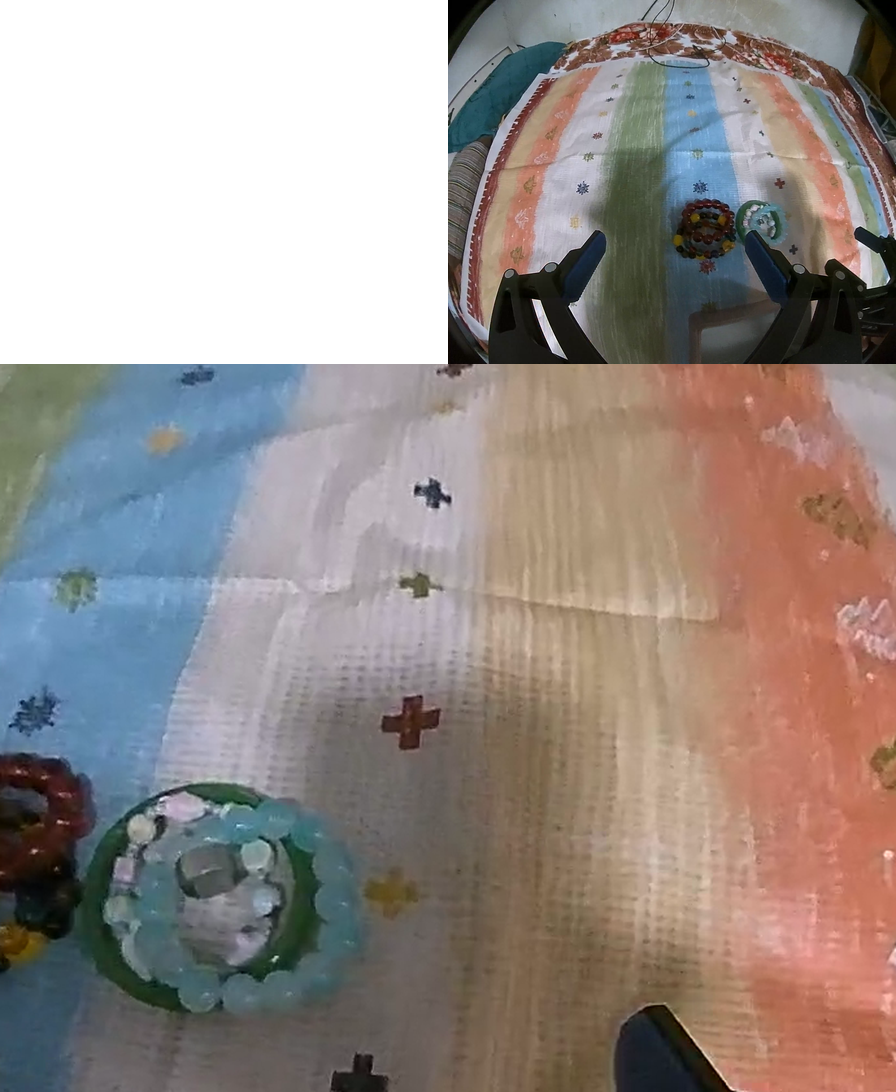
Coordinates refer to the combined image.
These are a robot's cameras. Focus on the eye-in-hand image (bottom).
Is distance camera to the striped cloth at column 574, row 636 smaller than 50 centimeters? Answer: Yes
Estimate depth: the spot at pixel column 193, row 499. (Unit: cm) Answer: 33.0
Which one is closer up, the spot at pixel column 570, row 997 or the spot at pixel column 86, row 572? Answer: spot at pixel column 570, row 997
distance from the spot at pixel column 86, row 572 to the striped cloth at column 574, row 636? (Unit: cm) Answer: 19.9
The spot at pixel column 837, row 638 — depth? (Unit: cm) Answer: 29.3
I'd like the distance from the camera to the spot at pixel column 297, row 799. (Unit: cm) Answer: 24.7
